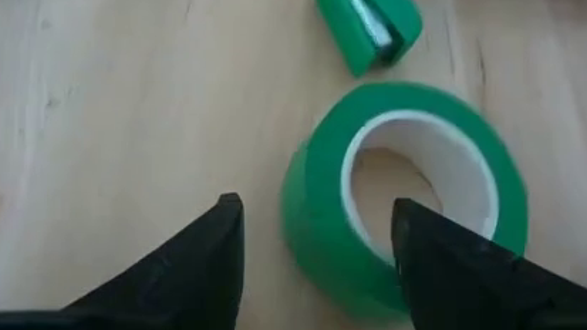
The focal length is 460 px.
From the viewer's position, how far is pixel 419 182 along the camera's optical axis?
14.8 centimetres

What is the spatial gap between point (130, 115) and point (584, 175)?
15.9 centimetres

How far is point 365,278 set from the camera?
0.361ft

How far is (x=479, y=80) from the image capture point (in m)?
0.17

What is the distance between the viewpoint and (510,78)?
0.18 meters

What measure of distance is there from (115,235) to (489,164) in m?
0.10

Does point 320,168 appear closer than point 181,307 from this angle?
No

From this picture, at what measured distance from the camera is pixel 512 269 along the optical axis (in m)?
0.07

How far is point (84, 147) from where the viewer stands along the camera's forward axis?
0.13 m

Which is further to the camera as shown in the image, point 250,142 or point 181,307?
point 250,142

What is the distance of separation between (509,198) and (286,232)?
6.2cm

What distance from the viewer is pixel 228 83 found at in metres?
0.15

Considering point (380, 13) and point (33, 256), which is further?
point (380, 13)

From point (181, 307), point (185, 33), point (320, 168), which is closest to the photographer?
point (181, 307)

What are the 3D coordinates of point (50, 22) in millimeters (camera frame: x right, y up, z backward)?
(-77, 45, -139)

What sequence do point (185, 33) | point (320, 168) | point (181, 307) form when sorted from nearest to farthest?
1. point (181, 307)
2. point (320, 168)
3. point (185, 33)

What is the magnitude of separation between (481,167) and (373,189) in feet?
0.10

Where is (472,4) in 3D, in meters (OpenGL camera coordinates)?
(0.073, 0.065, -0.185)

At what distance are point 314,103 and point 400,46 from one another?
0.03 metres

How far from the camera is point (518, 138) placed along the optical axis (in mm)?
167

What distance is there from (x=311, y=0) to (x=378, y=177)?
0.230 feet

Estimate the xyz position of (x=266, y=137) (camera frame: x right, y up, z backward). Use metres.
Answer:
(-0.009, 0.009, -0.143)

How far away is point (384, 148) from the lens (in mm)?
147
